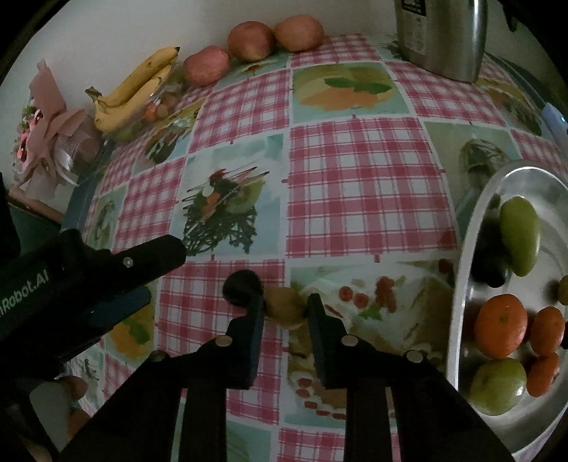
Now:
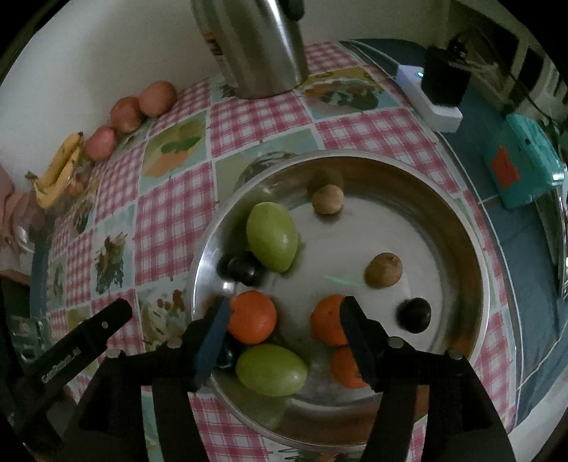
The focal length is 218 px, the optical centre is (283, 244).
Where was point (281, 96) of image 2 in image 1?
[466, 85]
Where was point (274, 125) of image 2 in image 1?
[477, 113]
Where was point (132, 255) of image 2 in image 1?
[280, 205]
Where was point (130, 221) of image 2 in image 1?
[274, 156]
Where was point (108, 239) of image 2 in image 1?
[221, 174]
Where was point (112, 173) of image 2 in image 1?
[227, 96]
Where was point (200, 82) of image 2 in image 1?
[350, 35]
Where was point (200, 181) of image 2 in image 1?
[407, 136]
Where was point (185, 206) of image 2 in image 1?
[393, 160]
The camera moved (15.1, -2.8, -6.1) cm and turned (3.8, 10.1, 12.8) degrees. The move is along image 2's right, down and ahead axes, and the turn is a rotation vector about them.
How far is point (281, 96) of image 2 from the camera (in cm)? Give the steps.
Same point in image 1: (466, 85)
Lens distortion: too large to triangulate
Depth by eye: about 24.5 cm
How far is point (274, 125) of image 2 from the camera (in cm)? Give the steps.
Same point in image 1: (477, 113)
Lens distortion: too large to triangulate
Depth by eye: about 22.5 cm
